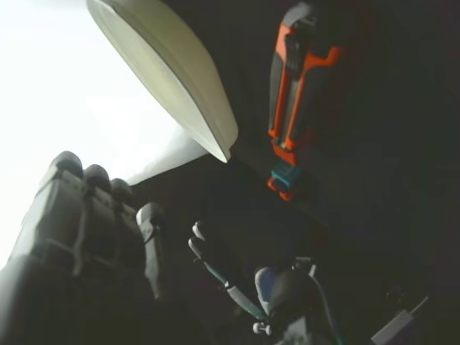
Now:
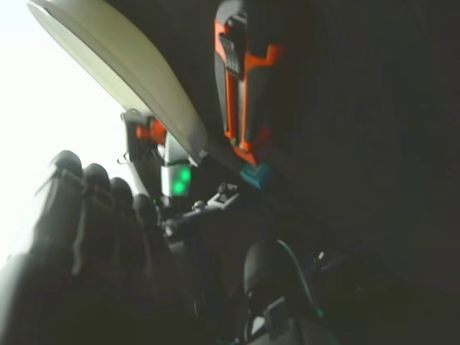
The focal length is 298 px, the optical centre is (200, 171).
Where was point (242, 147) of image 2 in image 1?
[284, 146]
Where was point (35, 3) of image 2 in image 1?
out of view
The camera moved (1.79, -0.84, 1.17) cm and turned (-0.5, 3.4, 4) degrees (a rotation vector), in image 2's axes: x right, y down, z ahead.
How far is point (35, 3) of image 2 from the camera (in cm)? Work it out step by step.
Same point in image 1: out of view, so can't triangulate
Depth ~ 20.8 cm
